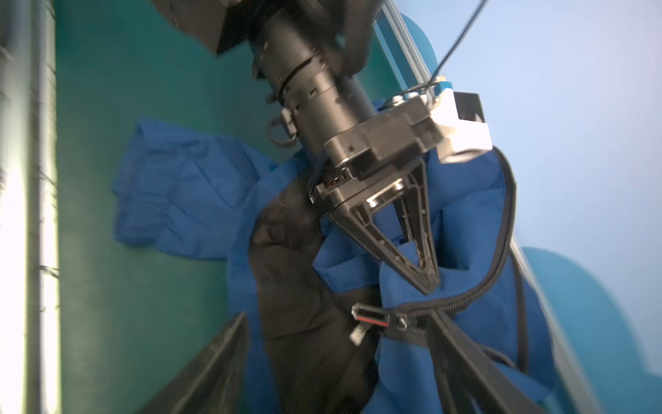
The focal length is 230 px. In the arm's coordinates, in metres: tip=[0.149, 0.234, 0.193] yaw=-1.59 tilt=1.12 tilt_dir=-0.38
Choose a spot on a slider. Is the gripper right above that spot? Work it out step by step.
Slider: at (400, 322)
Where the gripper would land: (219, 332)
Error right in the image ≈ 0.066 m
Error up in the image ≈ 0.002 m
Image right, in the arm's axes = (cos(yaw), sin(yaw)) = (cos(-1.59), sin(-1.59)) = (-0.019, -1.000)
Image up, in the arm's axes = (-sin(yaw), cos(yaw)) = (1.000, -0.019)
Move = error right × image right + error up × image up = 0.066 × (-0.019, -1.000) + 0.002 × (1.000, -0.019) = (0.001, -0.066) m
Target = tip + move = (0.149, 0.234) + (0.001, -0.066) = (0.150, 0.168) m
Length of the move = √(0.001² + (-0.066)²) = 0.066 m
Lined up (within 0.02 m)? 0.066 ≥ 0.02, so no
